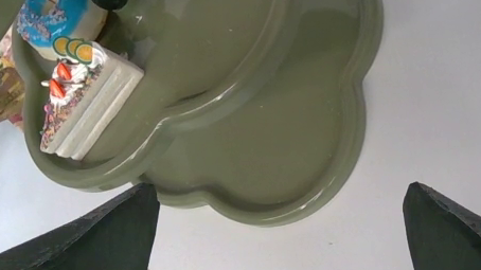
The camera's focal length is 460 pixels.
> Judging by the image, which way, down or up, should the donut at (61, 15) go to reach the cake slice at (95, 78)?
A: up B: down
B
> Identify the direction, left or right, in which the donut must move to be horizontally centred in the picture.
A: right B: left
A
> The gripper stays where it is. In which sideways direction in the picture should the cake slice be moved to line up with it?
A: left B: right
B
